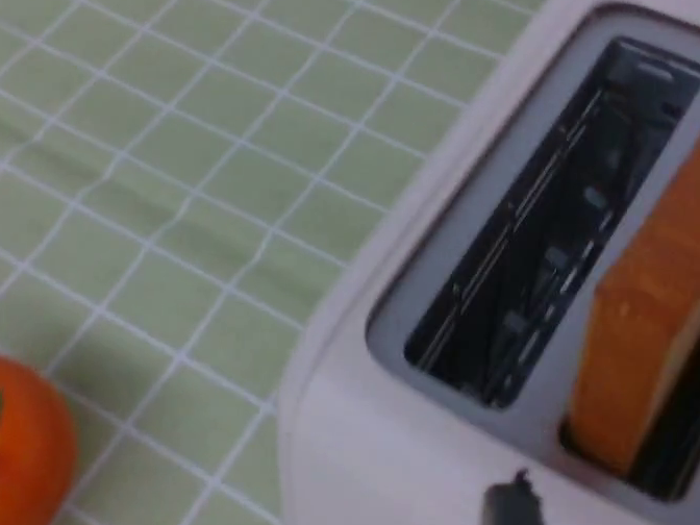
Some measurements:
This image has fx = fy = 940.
<question>Which one is farther, camera-wise: pixel (165, 356) or pixel (251, 59)? Answer in a sentence.</question>
<answer>Pixel (251, 59) lies farther out.</answer>
<question>Tell me the distance from the viewpoint to pixel (494, 333). Answer in a sentence.</question>
<answer>I'd say 25.9 centimeters.</answer>
<question>What's the as-the-crow-flies distance from pixel (251, 59) to pixel (383, 360)? Tell me briefly.</question>
<answer>About 35.4 centimeters.</answer>
<question>From pixel (444, 520), how far is pixel (273, 26)? Tell me briefly.</question>
<answer>41.3 centimeters</answer>
<question>Is it more than 100 centimeters from the camera to pixel (273, 26)? Answer yes or no.</question>
<answer>No</answer>
